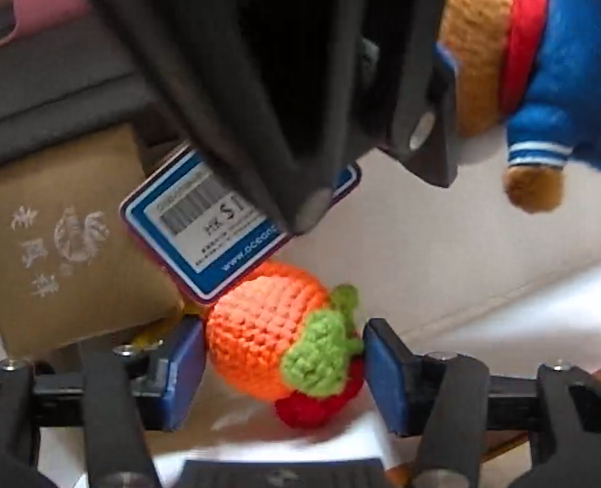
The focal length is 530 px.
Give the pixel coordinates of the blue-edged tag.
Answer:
(223, 223)

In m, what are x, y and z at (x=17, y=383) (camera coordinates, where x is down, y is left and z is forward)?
(0.024, 0.047, 0.079)

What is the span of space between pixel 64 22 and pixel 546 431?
20.4 centimetres

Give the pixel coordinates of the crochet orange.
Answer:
(273, 338)

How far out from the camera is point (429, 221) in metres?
0.245

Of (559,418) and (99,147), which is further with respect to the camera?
(99,147)

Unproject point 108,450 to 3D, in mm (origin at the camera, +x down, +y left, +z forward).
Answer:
(28, 26, 65)

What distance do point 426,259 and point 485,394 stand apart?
0.547ft

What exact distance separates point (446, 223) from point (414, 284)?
0.106 feet

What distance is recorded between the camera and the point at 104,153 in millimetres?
190

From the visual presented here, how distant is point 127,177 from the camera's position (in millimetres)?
192

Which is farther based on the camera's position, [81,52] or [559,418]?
[81,52]

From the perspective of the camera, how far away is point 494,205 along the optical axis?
24.5cm

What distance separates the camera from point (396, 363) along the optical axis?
0.102 meters

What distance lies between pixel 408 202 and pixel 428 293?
0.044m

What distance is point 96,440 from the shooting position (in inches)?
2.63

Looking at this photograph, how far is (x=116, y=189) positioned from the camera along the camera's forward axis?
192 millimetres

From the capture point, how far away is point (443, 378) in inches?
3.47
